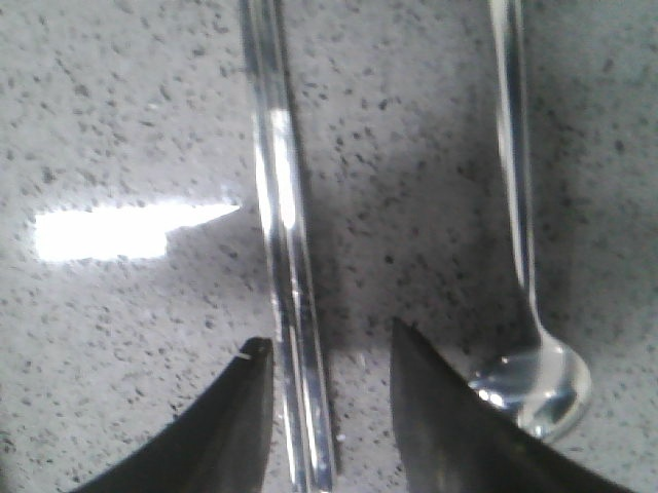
Query: Figure out whether the long-handled spoon near [524, 248] lies left or right of the hand.
Result: right
Query: What distance separates the long-handled spoon near [524, 248] from the camera?
Result: ~5.5 inches
Query: From the hand camera, give the long-handled spoon near [524, 248]'s vertical offset from the gripper centerline.
Result: 0.7 inches up
